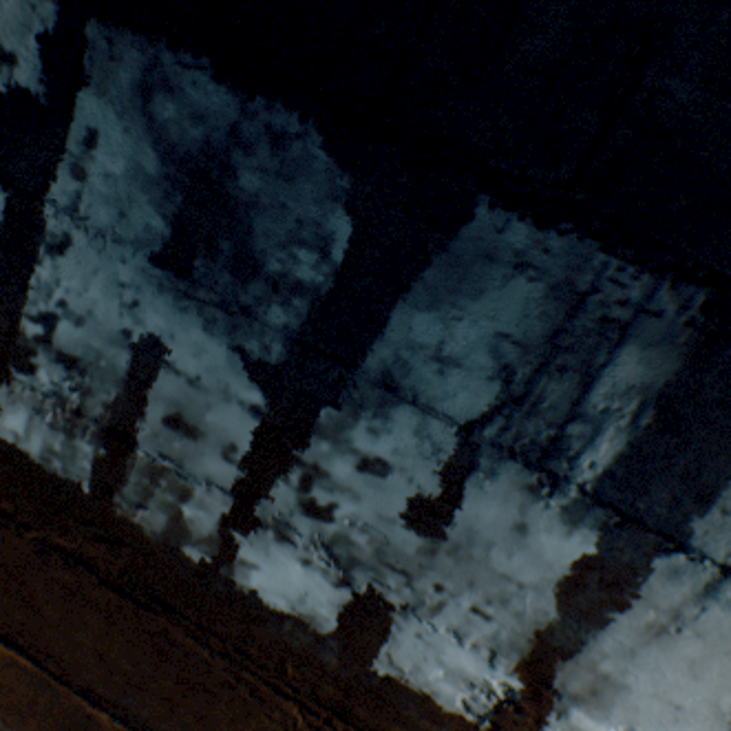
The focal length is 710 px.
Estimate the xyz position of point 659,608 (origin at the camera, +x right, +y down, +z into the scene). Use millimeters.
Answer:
(393, 314, 1099)

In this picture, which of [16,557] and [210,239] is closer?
[210,239]

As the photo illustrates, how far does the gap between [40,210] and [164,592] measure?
73 centimetres

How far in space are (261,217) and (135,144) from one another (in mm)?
215

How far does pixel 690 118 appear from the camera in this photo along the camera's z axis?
78 cm

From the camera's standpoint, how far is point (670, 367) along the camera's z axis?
93 cm

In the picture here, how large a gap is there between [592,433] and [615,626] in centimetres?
31

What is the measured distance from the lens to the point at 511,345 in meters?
0.96

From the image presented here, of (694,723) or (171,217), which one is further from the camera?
(694,723)

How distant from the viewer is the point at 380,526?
1.16 meters

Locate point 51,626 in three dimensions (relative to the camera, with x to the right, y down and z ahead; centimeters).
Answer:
(-64, 51, 149)

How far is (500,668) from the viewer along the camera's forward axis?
123 cm

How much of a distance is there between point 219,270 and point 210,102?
0.25m

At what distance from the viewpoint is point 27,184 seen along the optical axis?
3.36 feet

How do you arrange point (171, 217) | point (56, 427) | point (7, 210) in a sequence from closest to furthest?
point (171, 217) < point (7, 210) < point (56, 427)

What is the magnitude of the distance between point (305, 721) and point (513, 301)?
0.90 meters

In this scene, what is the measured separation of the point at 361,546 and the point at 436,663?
0.76ft

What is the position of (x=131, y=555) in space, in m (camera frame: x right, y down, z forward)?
(-0.43, 0.33, 1.34)

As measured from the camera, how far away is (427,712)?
1310 millimetres

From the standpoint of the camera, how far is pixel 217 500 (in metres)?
1.22

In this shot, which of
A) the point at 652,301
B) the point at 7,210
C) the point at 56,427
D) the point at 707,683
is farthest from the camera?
the point at 56,427

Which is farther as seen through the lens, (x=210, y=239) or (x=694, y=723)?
(x=694, y=723)

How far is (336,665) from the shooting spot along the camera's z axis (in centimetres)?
132
